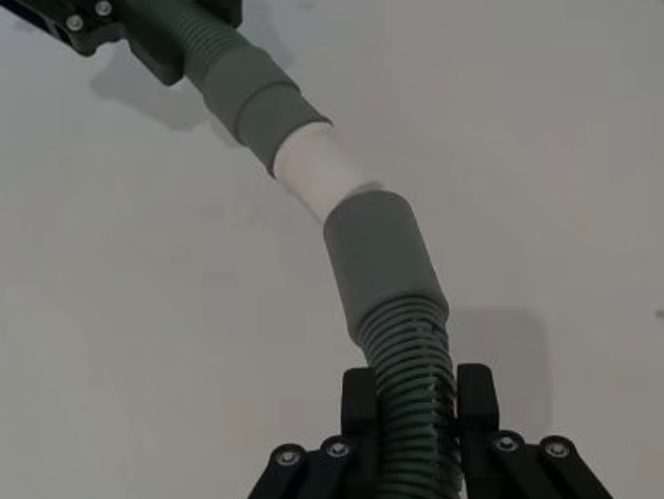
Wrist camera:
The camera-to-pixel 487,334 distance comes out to 24.5 cm.
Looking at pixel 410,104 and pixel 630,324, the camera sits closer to pixel 630,324.
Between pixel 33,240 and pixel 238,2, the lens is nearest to pixel 238,2.
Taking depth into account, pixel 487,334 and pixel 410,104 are 12.3 cm apart.
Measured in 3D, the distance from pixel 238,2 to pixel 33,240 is 12.5 cm.
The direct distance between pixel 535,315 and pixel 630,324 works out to 3.6 cm.
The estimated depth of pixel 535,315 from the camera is 24.9 cm.
